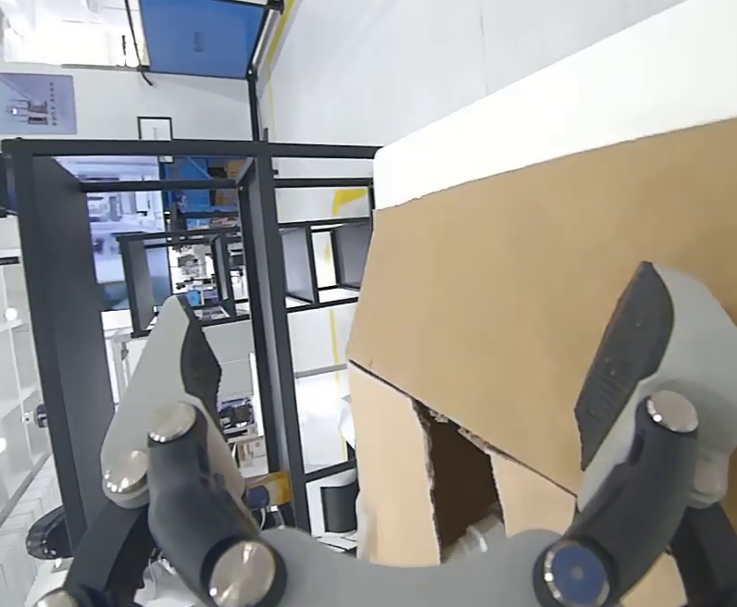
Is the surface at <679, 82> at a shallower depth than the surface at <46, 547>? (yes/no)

yes

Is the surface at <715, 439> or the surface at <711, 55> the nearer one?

the surface at <715, 439>

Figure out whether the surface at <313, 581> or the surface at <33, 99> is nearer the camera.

the surface at <313, 581>

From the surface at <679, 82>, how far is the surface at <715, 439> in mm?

223 mm

